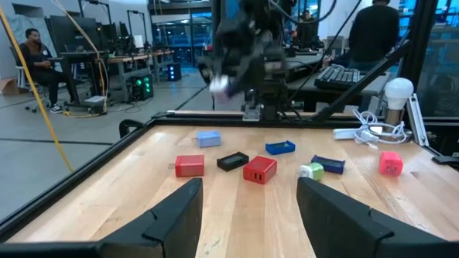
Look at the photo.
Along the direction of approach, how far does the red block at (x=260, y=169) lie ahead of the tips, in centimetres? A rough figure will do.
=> About 32cm
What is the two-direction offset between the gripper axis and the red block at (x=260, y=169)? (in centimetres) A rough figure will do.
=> Right 5cm and down 15cm
